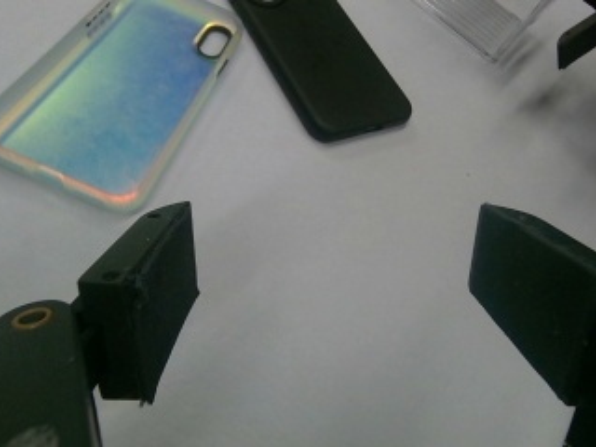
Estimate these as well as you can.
Of the iridescent phone case at 107,99 and the black phone case at 326,60, the more distant from the viewpoint is the black phone case.
Along the camera's viewing axis, the surface at 244,28 is 257mm out.
The surface at 244,28 lies at a distance from the surface at 494,90 of about 197mm.
Relative to the camera, the surface at 295,144 sits at a depth of 225mm.
Seen from the camera, the surface at 464,41 lies at a depth of 335mm.
The surface at 274,403 sits 160mm from the camera.
